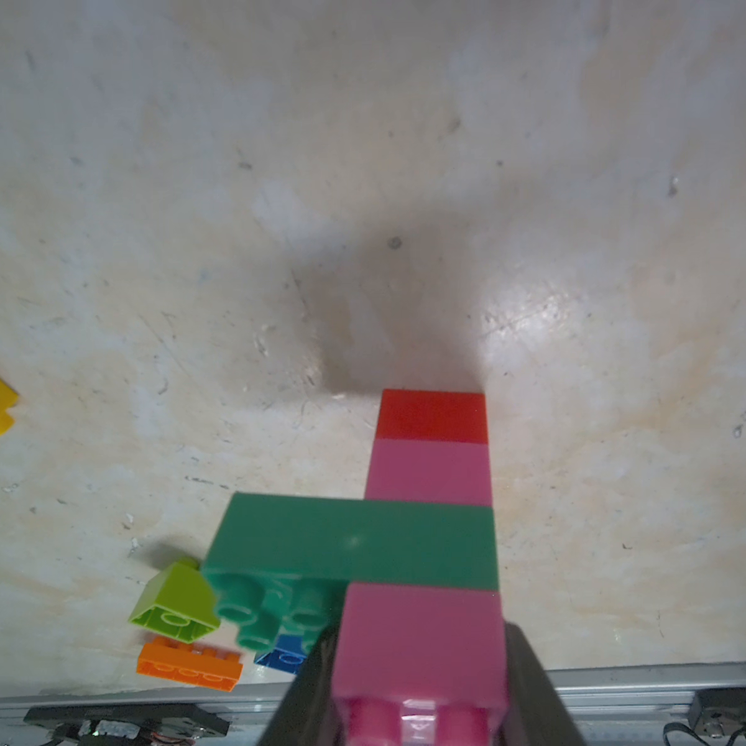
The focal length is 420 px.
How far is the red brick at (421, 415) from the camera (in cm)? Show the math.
Real span ~ 3.1 cm
Edge pixels: (380, 413), (486, 419)
Apparent span = sqrt((486 - 380)**2 + (419 - 413)**2) = 106 px
Distance = focal length * real span / apparent span = 420 * 3.1 / 106 = 12.3 cm
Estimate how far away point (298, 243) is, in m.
0.11
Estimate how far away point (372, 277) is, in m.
0.11
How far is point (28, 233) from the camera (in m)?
0.10
